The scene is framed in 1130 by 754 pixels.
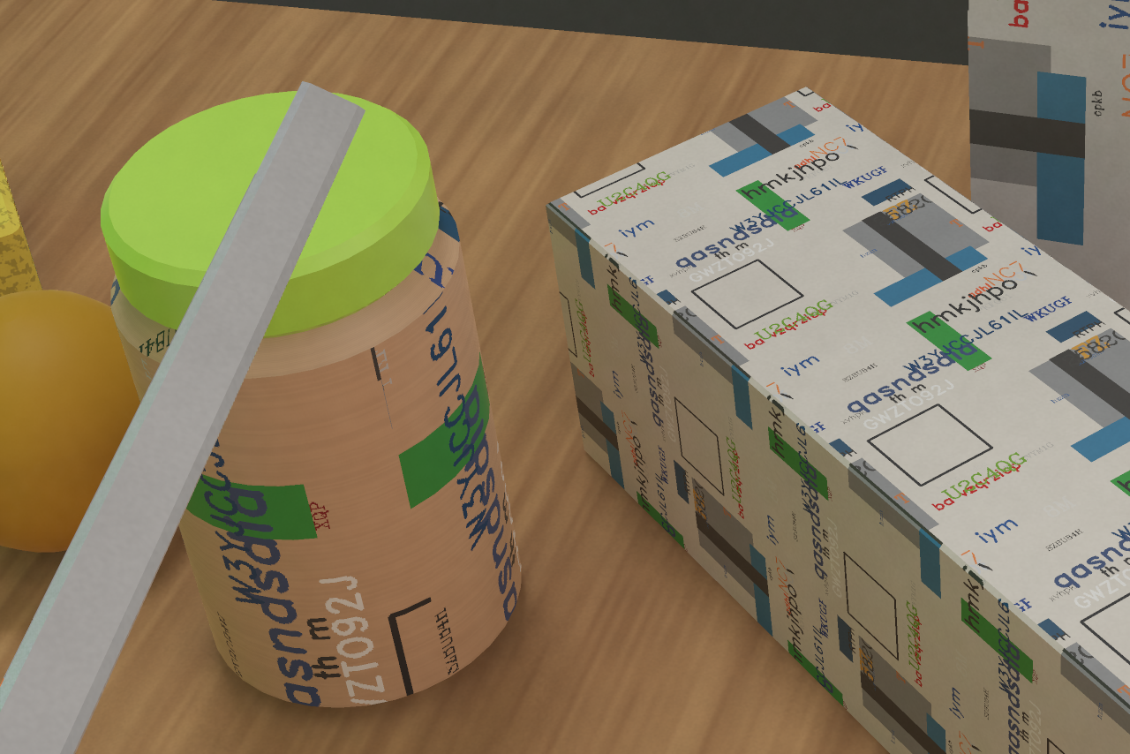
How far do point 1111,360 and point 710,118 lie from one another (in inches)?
8.60

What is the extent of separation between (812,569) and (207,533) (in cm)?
11.4

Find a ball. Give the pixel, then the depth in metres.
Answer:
[57,412], 0.483 metres

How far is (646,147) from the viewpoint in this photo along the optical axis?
0.61 m

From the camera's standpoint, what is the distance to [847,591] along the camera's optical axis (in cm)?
43.0

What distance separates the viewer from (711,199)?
47.4 cm

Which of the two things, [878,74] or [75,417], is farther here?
[878,74]

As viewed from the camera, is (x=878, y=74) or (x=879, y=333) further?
(x=878, y=74)

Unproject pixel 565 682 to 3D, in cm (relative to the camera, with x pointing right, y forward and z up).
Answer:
(0.0, 47.0, -6.1)

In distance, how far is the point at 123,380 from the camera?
1.615 ft

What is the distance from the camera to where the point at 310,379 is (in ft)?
1.35

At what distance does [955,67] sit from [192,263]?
283mm

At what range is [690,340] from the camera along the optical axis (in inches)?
17.51

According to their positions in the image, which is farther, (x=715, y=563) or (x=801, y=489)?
(x=715, y=563)

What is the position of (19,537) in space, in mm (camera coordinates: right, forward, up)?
(-115, 496, -34)

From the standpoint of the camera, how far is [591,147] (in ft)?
2.02

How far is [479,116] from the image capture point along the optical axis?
63.5 cm

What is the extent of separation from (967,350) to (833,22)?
63.4cm
